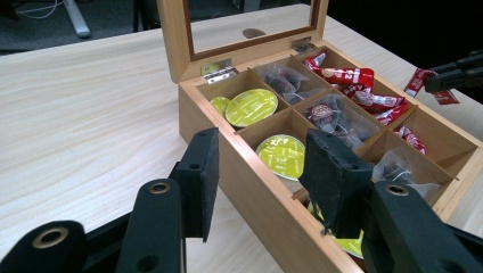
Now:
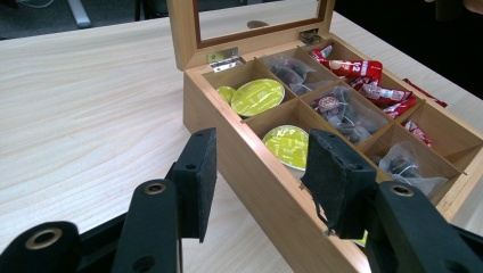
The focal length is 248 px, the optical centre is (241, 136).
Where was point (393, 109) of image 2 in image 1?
[386, 116]
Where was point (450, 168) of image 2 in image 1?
[442, 174]
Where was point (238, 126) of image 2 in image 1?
[231, 138]
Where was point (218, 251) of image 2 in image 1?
[214, 262]
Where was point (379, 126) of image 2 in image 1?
[372, 133]
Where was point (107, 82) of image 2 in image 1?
[104, 94]
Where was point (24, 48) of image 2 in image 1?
[23, 63]
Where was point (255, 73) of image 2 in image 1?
[249, 83]
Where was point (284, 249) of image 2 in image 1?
[279, 258]
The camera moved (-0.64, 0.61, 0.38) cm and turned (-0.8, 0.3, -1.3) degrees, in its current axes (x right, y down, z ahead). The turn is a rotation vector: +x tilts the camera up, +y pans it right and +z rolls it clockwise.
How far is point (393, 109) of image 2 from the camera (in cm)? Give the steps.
In image 1: (386, 116)
Lens distortion: small
With the camera's turn undone = (386, 116) rotated by (0.8, -0.3, 1.3) degrees = (385, 116)
Parallax in x = 385 - 393 = -8 px, too small to triangulate
Depth ~ 26.5 cm
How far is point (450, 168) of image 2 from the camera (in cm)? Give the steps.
In image 1: (442, 174)
Lens distortion: small
With the camera's turn undone = (442, 174) rotated by (0.8, -0.3, 1.3) degrees = (439, 175)
Parallax in x = 439 - 450 = -11 px
Pixels from centre = 439 - 241 = 198 px
Depth = (focal length * move right - pixels from centre * move ahead) / parallax = (248 * (-0.64) - 198 * 0.38) / (-11) = (-158.72 - 75.24) / (-11) = -233.96 / (-11) = 21.3 cm
